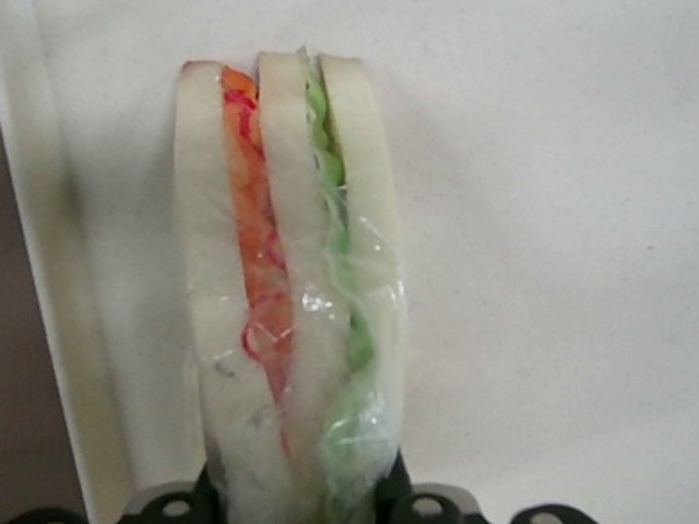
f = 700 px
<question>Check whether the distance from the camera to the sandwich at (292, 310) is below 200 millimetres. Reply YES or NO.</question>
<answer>YES</answer>
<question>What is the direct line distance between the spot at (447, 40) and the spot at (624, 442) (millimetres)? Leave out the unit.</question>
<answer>140</answer>
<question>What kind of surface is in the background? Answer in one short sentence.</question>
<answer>It is a plain, off-white surface with a raised edge on the left.</answer>
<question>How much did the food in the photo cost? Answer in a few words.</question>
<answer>Can't tell from the photo.</answer>
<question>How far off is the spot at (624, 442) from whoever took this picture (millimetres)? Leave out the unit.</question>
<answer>224</answer>
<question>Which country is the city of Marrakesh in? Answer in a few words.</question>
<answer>Morocco</answer>
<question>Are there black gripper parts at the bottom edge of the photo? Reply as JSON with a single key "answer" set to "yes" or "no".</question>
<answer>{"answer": "yes"}</answer>
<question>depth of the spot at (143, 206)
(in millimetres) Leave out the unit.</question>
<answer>195</answer>
